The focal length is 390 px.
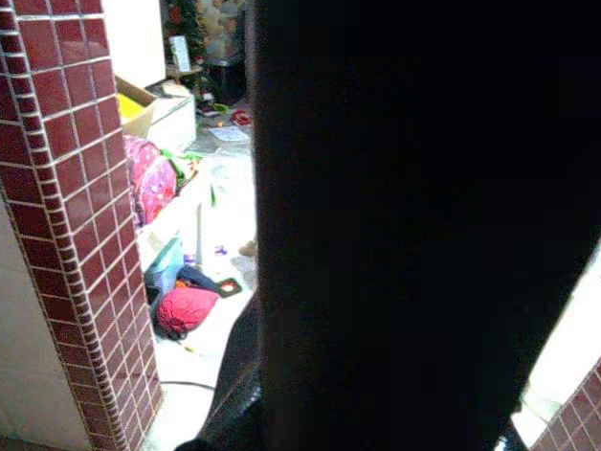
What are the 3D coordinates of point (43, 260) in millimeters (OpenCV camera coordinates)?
(-341, 47, 514)

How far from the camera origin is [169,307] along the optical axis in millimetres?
1092

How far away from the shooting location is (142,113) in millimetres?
981

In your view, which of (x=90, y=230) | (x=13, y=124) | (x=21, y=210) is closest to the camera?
(x=13, y=124)

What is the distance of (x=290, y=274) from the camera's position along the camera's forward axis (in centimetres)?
6.1

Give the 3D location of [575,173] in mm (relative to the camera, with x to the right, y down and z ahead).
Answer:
(38, -7, 54)

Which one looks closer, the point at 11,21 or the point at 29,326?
the point at 11,21

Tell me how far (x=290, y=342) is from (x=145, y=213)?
2.741ft

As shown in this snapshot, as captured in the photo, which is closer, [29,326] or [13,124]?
[13,124]

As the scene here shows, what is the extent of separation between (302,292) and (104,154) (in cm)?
57.2

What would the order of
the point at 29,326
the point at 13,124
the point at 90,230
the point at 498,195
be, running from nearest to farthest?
the point at 498,195 → the point at 13,124 → the point at 90,230 → the point at 29,326

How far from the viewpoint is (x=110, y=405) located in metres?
0.696

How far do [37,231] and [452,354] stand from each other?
0.552 meters

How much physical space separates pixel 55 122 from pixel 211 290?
86.5 cm

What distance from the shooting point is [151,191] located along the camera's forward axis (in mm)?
846

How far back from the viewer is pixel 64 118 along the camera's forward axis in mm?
457

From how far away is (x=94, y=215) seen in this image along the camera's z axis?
0.550 meters

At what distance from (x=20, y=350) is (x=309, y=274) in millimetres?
781

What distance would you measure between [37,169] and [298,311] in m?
0.487

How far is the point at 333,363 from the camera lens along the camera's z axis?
0.066 metres

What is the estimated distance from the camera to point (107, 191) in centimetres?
57.4

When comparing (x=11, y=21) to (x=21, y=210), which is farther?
(x=21, y=210)

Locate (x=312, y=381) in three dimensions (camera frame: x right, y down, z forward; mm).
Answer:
(2, 27, 68)
